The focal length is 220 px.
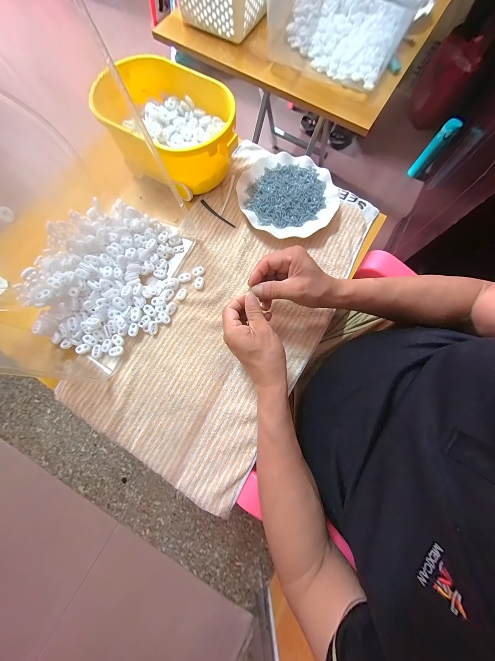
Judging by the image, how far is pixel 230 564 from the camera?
2.298 ft

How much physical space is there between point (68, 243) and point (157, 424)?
12.34 inches

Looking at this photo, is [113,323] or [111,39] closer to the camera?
[113,323]

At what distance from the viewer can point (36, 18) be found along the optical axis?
1371 millimetres

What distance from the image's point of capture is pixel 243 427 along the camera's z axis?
335 millimetres

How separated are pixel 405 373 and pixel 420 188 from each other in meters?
1.264

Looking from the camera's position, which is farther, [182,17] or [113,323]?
[182,17]

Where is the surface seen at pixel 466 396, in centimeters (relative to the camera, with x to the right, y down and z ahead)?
(20.7, 6.3, 20.6)

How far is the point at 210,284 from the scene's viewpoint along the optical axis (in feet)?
1.283

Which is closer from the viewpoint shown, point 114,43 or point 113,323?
point 113,323

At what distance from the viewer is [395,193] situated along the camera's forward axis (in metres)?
1.068

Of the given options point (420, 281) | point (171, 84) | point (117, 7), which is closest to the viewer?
point (420, 281)

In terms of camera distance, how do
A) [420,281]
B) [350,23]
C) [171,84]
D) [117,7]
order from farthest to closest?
[117,7], [350,23], [171,84], [420,281]

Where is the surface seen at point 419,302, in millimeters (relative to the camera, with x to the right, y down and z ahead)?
(253, -41, 321)

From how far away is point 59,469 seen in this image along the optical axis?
0.775m

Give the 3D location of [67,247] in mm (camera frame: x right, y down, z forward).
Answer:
(-284, -130, 344)

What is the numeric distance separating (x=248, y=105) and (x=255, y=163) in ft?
3.693

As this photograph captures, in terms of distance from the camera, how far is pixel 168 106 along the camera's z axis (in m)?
0.407

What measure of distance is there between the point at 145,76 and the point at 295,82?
1.164 ft

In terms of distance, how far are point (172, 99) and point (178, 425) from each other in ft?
1.891

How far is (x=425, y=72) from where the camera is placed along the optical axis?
1085 millimetres

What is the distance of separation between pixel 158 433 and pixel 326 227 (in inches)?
18.07

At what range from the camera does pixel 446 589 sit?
5.60 inches
